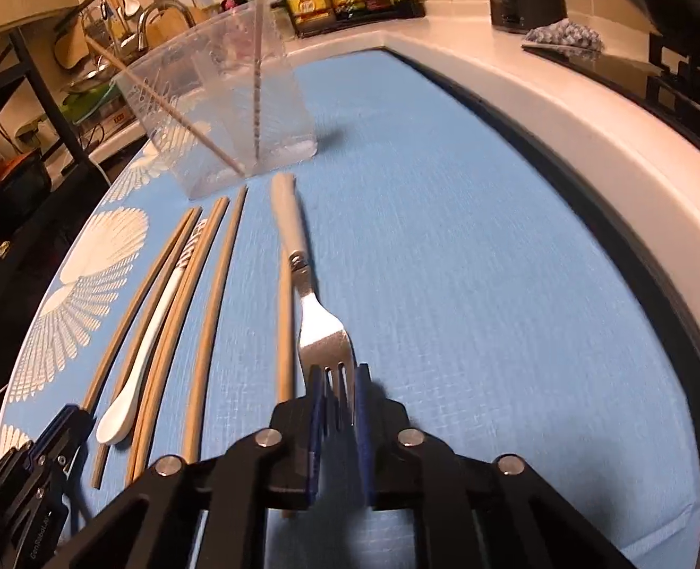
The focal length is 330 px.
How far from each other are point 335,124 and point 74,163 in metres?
0.83

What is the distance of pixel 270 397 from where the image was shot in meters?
0.14

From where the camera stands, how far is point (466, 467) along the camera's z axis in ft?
0.23

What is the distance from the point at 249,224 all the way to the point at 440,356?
16.8cm

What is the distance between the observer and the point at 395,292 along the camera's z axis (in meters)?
0.16

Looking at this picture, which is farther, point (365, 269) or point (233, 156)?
point (233, 156)

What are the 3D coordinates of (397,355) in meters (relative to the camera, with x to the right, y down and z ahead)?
(0.020, 0.031, 0.138)

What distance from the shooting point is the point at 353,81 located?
1.399 ft

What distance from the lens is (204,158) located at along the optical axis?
0.888 feet

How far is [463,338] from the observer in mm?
135

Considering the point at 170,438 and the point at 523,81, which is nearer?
the point at 170,438

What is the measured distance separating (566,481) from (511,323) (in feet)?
0.24

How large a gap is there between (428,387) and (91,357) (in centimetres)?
23.9

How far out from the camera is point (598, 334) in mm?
116

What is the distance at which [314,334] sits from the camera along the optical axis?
14.9 centimetres

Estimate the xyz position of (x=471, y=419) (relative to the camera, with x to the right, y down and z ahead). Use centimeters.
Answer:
(4.7, 5.2, 11.2)

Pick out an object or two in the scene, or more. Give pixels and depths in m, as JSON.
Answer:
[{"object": "fork", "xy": [309, 310], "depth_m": 0.159}]

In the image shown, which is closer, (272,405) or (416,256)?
(272,405)
